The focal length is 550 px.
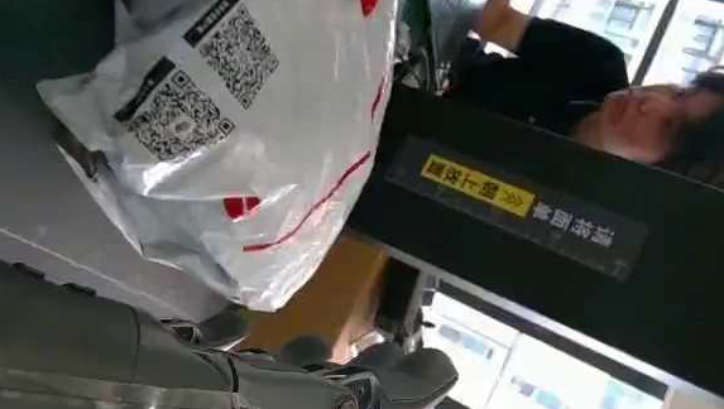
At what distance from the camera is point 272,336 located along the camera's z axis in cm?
62.0

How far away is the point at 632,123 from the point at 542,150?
43.7 centimetres

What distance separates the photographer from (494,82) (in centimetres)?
104.4

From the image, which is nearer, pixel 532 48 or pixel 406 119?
pixel 406 119

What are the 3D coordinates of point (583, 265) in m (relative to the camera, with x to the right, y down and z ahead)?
(0.167, 0.047, 0.433)

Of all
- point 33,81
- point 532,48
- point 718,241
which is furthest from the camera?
point 532,48

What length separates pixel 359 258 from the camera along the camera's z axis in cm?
61.4

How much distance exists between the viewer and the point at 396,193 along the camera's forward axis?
0.484 meters

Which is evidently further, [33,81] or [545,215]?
[545,215]

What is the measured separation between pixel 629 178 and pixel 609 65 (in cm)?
63.8

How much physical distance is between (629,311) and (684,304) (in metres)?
0.036

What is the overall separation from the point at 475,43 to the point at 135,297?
2.829 feet

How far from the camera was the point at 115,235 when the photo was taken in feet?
1.137

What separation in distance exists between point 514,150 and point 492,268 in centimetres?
10.5

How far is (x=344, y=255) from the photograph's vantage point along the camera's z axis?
2.029 feet

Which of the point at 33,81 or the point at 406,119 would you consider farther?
the point at 406,119

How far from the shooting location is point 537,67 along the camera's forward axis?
102.7 cm

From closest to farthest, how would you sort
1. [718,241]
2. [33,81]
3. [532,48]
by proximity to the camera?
[33,81]
[718,241]
[532,48]

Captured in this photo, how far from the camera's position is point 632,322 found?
16.22 inches

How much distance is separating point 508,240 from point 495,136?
3.73 inches

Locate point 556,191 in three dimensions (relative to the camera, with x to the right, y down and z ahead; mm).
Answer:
(156, -11, 458)

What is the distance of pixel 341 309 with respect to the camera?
1.995 ft

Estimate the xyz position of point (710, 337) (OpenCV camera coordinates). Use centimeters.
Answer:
(24.1, 9.3, 40.0)
